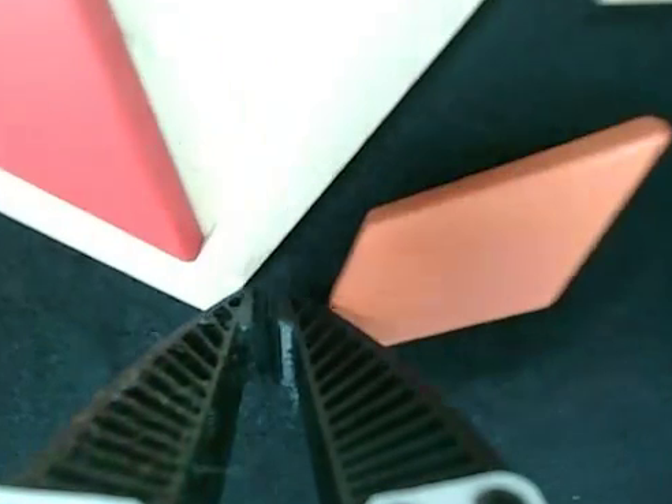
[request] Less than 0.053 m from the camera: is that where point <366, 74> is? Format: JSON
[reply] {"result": false}
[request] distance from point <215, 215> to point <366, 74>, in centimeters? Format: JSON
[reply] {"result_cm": 4.0}
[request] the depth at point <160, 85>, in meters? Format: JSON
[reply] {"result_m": 0.100}
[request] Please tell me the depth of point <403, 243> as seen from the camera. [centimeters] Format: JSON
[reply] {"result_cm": 11.3}
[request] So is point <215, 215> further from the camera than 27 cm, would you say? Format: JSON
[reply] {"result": false}
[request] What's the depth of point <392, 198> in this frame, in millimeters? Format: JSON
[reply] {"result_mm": 114}
